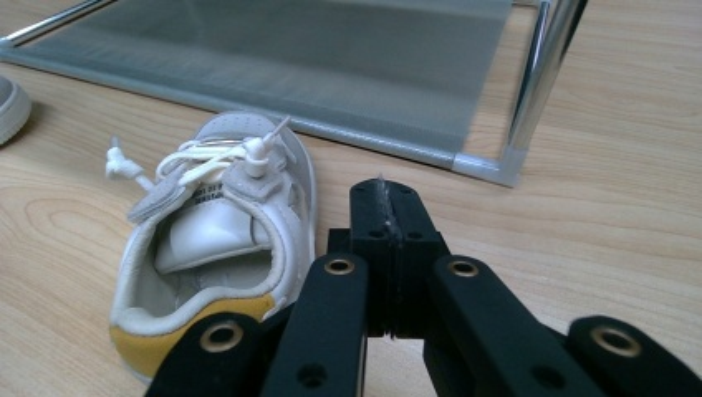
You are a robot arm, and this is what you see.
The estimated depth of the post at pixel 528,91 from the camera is 0.158 metres.
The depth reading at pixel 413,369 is 0.141 metres.
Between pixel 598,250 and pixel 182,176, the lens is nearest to pixel 182,176.
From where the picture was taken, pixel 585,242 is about 0.175 metres away.
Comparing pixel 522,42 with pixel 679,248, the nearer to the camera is pixel 679,248.
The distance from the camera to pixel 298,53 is 0.309 metres.
